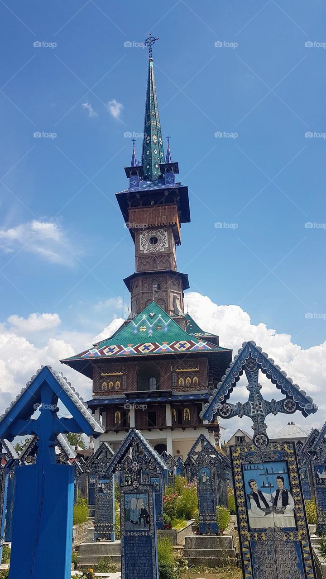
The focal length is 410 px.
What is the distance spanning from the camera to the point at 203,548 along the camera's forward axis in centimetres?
1088

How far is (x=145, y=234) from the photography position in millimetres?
47438

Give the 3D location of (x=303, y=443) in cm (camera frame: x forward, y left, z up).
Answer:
(2019, -688, -757)

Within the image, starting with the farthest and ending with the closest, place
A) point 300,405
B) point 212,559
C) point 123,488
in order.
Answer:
1. point 212,559
2. point 123,488
3. point 300,405

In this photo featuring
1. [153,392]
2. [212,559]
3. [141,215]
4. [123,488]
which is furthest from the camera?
[141,215]

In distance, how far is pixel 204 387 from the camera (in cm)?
3412

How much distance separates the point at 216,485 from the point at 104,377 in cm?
2293

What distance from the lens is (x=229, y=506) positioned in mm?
17844

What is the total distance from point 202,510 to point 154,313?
94.1 ft

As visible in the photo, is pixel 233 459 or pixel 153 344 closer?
pixel 233 459

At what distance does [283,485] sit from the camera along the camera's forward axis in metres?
6.85

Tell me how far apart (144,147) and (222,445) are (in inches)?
1561

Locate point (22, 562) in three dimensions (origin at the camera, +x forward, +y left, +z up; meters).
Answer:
(5.69, 1.94, -3.77)

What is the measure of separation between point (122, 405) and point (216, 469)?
20435 millimetres

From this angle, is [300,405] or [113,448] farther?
[113,448]

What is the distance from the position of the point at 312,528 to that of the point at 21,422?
10741mm

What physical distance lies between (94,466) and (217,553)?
4.99 meters

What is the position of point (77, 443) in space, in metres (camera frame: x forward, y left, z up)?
(62.78, 12.99, -23.47)

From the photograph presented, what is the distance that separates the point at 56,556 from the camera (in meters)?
5.57

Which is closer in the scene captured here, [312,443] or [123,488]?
[123,488]

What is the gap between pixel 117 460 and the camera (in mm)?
9898

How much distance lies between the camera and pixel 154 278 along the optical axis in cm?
4566

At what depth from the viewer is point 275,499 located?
682 cm
